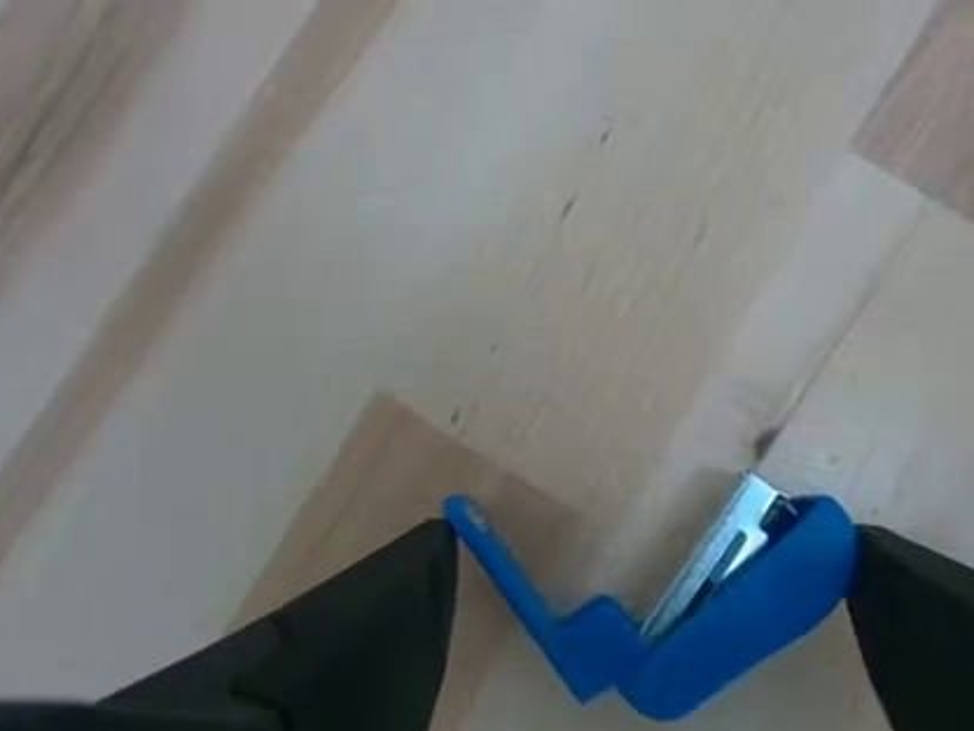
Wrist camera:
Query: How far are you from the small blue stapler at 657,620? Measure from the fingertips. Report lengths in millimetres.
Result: Around 10 millimetres to the small blue stapler at 657,620.
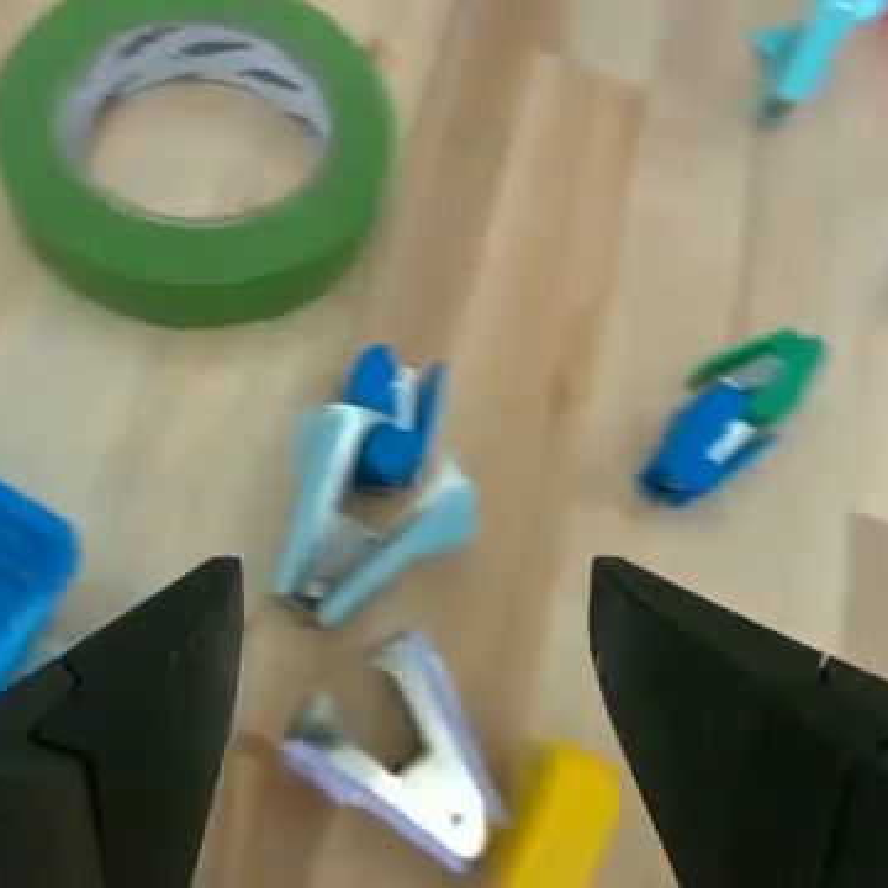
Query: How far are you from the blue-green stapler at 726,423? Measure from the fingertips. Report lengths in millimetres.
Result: Around 162 millimetres to the blue-green stapler at 726,423.
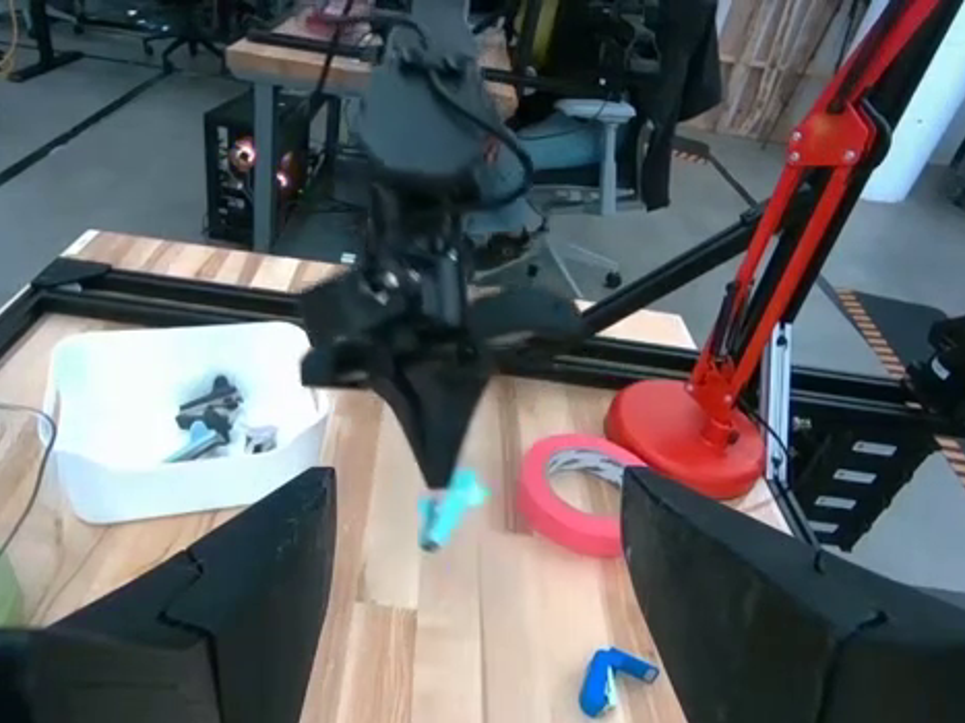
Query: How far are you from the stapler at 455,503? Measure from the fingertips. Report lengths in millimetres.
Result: Around 319 millimetres to the stapler at 455,503.
